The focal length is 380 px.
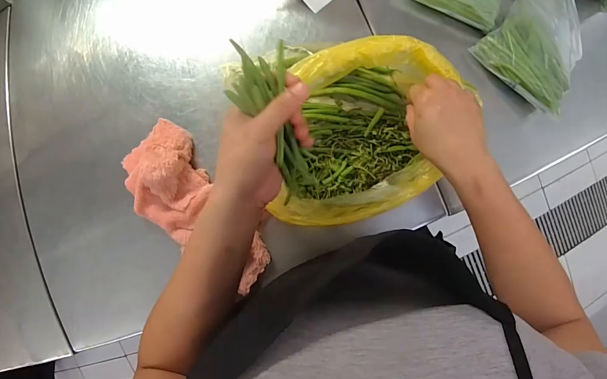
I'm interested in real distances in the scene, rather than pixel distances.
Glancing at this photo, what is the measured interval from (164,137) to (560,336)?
471 mm

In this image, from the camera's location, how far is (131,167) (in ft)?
1.404

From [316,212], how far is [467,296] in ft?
0.570

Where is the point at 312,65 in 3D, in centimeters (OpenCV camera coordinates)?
(0.6, -12.2, 35.8)

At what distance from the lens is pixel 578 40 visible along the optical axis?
0.378m

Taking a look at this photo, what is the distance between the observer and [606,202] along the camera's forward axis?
1.306m

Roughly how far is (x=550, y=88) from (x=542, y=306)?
266mm

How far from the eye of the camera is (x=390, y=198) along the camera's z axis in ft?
1.246

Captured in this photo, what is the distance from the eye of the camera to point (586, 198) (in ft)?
4.289

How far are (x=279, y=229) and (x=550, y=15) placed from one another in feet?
1.479

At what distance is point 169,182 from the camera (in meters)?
0.400

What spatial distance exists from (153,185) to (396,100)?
0.955ft

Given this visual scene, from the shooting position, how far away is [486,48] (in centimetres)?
40.3

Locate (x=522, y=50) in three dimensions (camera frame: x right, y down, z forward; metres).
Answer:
(0.266, -0.173, 0.383)

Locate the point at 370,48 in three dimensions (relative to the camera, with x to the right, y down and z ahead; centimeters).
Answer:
(6.5, -14.4, 36.0)

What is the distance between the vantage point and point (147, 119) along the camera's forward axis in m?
0.437

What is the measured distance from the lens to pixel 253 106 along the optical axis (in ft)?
0.952
